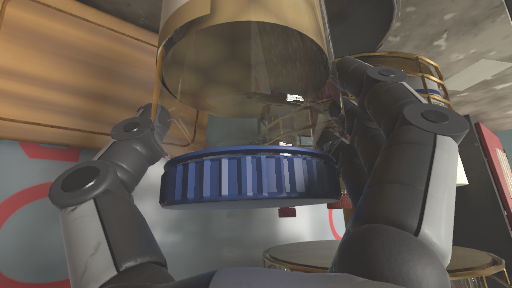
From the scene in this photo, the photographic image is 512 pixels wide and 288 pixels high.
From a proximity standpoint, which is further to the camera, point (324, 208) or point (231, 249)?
point (324, 208)

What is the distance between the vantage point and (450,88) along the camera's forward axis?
0.62m

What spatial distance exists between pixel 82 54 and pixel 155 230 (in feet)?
0.96

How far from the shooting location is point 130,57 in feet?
1.21

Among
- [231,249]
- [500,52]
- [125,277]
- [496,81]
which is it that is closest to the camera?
[125,277]

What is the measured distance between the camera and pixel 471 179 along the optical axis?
756 millimetres

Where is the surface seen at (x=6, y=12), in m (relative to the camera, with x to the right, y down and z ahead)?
(-0.320, -0.169, 0.289)

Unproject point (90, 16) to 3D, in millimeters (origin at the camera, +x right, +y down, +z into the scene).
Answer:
(-249, -192, 340)

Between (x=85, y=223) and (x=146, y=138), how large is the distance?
48 mm

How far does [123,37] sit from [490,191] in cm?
107.0

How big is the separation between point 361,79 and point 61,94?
1.284 feet

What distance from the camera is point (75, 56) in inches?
12.94

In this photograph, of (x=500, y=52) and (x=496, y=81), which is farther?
(x=496, y=81)

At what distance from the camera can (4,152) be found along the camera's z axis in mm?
292

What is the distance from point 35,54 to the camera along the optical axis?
0.30m

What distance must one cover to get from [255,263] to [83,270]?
456mm

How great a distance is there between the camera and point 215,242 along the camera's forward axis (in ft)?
1.39

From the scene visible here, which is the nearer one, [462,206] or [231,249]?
[231,249]

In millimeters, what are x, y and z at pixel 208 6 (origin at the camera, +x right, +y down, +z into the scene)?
(-19, -55, 90)

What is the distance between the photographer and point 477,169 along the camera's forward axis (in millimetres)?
748

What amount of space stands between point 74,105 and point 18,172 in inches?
4.30

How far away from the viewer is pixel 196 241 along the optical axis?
40.4 centimetres

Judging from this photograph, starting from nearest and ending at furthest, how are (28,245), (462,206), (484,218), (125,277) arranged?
1. (125,277)
2. (28,245)
3. (484,218)
4. (462,206)
